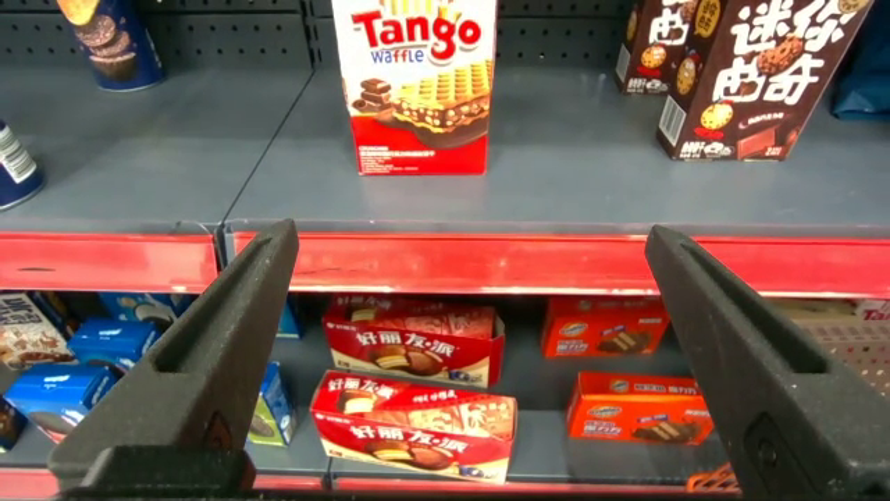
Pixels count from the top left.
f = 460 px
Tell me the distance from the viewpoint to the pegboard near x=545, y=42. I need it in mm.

The camera is 466 millimeters from the pegboard near x=545, y=42.

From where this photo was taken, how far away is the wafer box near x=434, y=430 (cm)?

It's roughly 46.3 centimeters from the lens.

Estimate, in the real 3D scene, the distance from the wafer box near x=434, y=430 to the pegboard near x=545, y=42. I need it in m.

Around 0.415 meters.

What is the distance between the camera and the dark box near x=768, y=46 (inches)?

Roughly 10.7 inches from the viewpoint.

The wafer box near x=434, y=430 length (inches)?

Somewhere around 8.2 inches.

